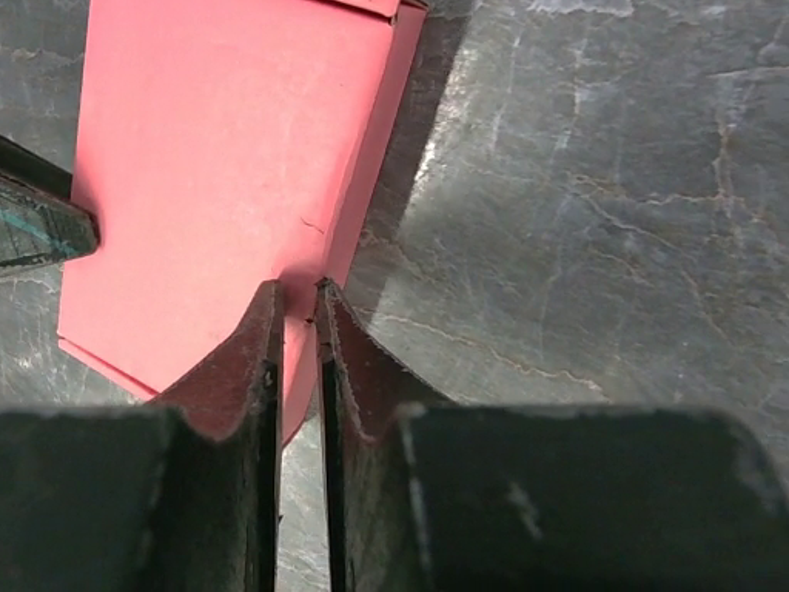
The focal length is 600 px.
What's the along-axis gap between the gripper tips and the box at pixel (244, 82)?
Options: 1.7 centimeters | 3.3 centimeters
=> 3.3 centimeters
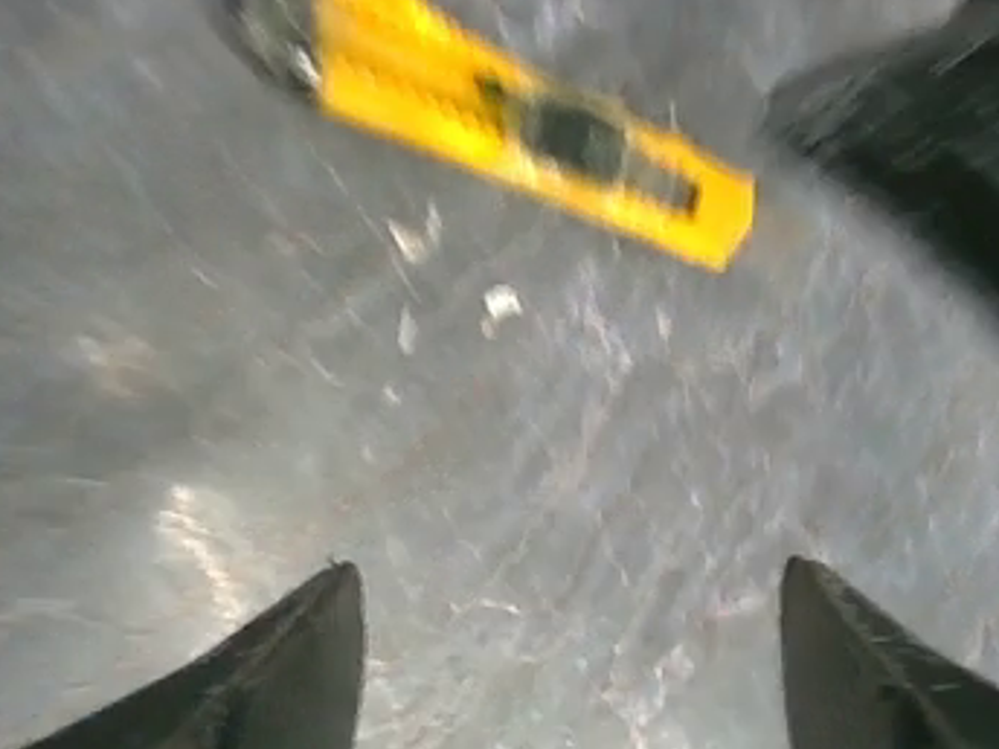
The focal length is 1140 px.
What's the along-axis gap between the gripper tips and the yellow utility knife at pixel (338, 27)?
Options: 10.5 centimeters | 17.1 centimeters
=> 10.5 centimeters
